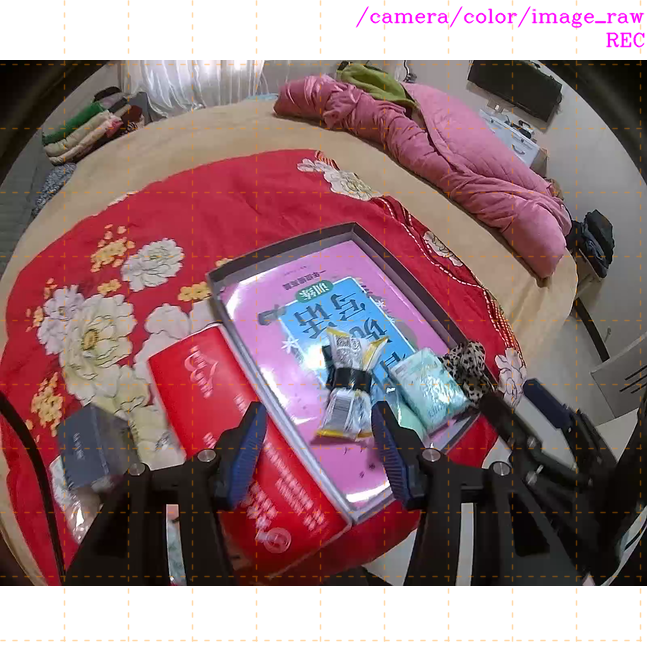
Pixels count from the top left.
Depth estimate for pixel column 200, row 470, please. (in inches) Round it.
3
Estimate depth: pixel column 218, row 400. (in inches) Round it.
6
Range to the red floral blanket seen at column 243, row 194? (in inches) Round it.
15
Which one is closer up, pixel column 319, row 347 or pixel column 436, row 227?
pixel column 319, row 347
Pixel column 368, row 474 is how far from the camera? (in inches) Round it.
8
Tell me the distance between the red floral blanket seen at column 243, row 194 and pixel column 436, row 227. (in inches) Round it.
15
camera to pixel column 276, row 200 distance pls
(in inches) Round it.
15
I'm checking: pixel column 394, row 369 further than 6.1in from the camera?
yes
